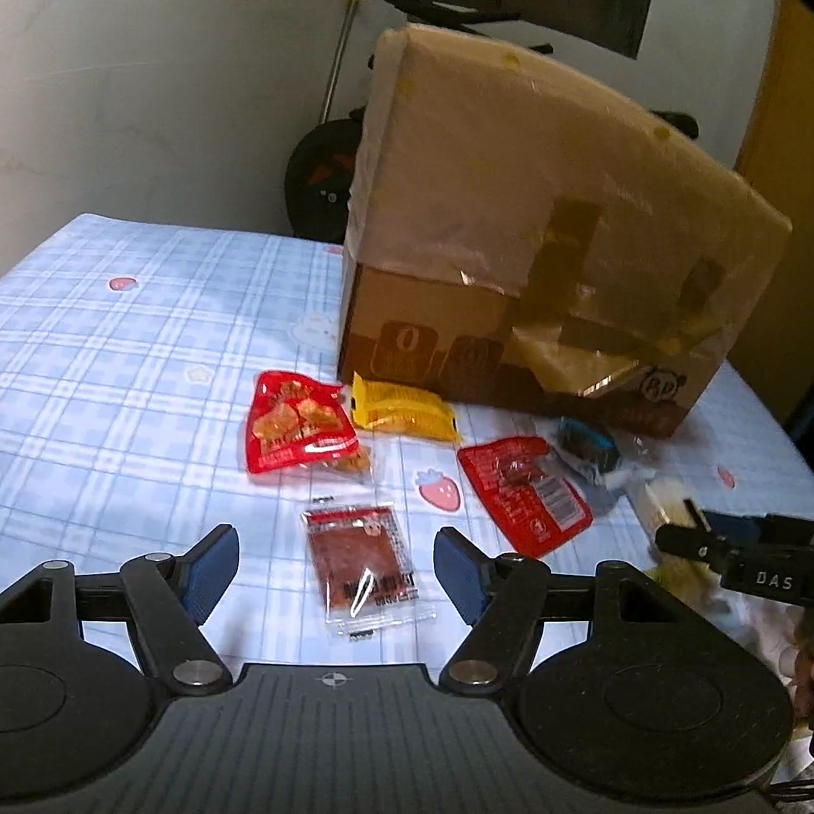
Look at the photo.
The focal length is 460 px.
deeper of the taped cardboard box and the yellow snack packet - the yellow snack packet
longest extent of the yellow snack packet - 2.6 in
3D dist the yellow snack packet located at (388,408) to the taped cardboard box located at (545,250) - 5.2 in
